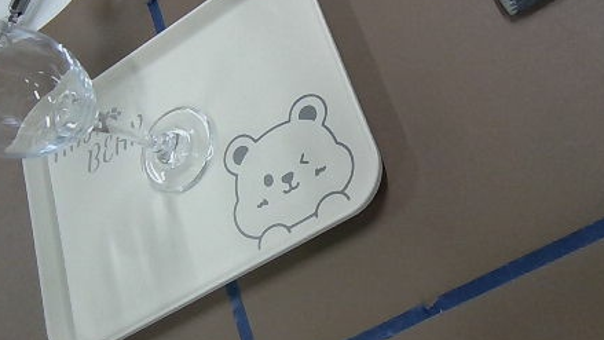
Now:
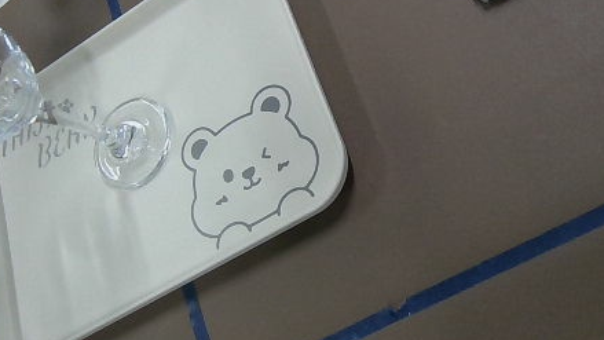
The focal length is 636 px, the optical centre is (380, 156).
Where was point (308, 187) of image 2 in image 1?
[344, 191]
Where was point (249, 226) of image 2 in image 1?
[289, 227]
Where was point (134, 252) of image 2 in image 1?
[180, 252]
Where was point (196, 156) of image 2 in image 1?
[237, 161]
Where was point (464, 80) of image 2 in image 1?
[492, 89]
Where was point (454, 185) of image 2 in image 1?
[483, 189]
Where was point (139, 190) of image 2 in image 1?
[184, 194]
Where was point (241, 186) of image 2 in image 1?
[280, 190]
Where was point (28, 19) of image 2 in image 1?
[76, 32]
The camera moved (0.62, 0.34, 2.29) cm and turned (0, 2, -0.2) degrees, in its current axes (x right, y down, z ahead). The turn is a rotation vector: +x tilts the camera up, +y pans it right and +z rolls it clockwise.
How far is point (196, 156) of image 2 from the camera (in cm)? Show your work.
Match in image 1: (237, 161)
Lens distortion: small
With the camera's turn undone = (237, 161) rotated by (0, -2, 0.2) degrees = (213, 161)
Shift in x = 213 − 196 = 17 px
Pixels from centre = 213 − 380 = -167 px
Depth = (focal length × move right − pixels from centre × move ahead) / shift = (636 × 0.62 − (-167) × 2.29) / 17 = (394.32 − (-382.43)) / 17 = 776.75 / 17 = 45.7 cm
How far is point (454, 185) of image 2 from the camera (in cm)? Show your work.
Match in image 1: (483, 189)
Lens distortion: small
With the camera's turn undone = (483, 189) rotated by (0, -2, 0.2) degrees = (460, 189)
Shift in x = 460 − 454 = 6 px, too small to triangulate
Depth by eye ≈ 37.2 cm
